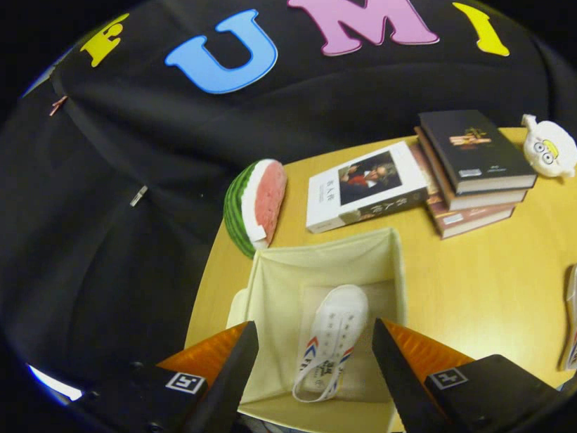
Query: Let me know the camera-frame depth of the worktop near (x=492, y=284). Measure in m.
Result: 0.256
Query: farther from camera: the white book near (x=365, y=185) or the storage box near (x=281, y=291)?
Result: white book
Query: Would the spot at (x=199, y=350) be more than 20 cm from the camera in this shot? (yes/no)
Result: No.
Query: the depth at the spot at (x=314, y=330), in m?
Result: 0.360
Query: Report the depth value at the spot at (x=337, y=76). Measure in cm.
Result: 55.5
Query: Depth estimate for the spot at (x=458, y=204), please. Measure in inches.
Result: 12.9
